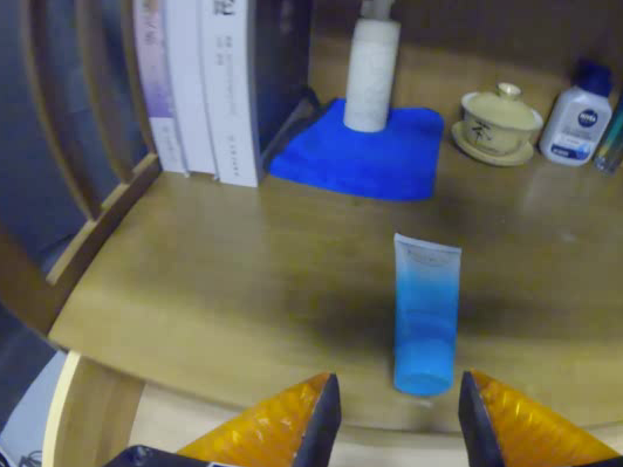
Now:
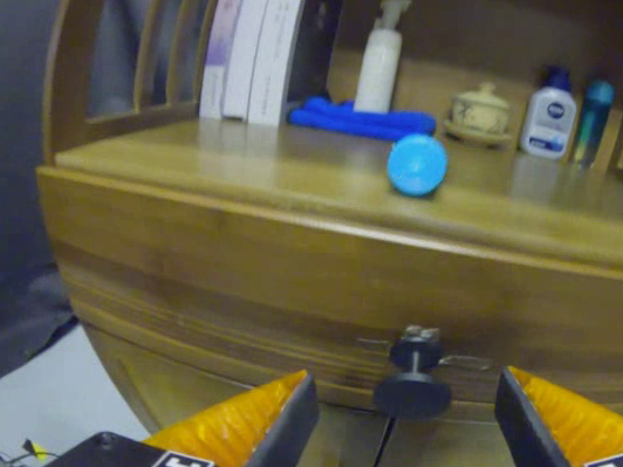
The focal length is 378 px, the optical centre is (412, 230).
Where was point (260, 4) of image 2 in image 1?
[191, 37]
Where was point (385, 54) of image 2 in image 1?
[378, 54]
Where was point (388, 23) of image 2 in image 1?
[379, 10]
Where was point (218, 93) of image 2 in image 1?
[176, 149]
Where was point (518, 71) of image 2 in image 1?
[546, 64]
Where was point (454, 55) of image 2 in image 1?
[468, 40]
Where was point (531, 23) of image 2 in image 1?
[568, 2]
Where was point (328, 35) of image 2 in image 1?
[300, 34]
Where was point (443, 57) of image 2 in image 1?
[452, 46]
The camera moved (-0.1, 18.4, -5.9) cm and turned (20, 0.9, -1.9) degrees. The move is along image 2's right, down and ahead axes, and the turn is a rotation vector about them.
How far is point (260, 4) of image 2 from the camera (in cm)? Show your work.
In image 1: (191, 37)
Lens distortion: too large to triangulate
Depth ≈ 30.1 cm
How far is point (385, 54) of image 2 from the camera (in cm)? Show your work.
In image 1: (378, 54)
Lens distortion: too large to triangulate
Depth ≈ 42.5 cm
